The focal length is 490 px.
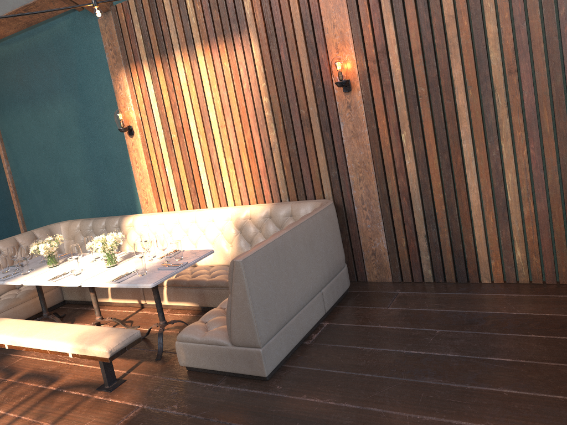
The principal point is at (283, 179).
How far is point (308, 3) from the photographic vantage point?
173 inches

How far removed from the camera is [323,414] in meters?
2.79

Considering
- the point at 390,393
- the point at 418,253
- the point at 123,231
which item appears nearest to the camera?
the point at 390,393

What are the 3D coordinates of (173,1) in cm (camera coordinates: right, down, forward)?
(-114, -184, 506)

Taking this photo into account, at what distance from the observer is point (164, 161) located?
558 cm

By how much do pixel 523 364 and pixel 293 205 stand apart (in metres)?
2.37

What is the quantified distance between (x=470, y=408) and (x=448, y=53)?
262 centimetres

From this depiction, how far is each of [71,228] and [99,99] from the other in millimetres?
1707

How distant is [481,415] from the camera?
8.32ft

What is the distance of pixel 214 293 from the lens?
15.0ft

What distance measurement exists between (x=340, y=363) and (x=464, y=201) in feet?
5.65

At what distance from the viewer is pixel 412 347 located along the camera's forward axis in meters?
3.33

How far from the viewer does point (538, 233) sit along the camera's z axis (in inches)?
154

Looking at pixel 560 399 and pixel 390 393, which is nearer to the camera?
pixel 560 399

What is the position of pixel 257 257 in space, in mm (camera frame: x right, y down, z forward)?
(-175, 515, 3254)

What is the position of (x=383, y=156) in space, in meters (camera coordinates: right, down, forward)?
(0.88, -0.20, 4.32)

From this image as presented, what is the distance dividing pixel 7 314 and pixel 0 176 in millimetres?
2718

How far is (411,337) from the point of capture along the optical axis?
11.4 ft

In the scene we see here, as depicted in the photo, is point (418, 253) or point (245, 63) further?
point (245, 63)

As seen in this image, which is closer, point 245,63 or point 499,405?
point 499,405

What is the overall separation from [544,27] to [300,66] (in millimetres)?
2003

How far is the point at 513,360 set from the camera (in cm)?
296

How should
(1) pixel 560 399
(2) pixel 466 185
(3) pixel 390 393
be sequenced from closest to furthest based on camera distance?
(1) pixel 560 399, (3) pixel 390 393, (2) pixel 466 185
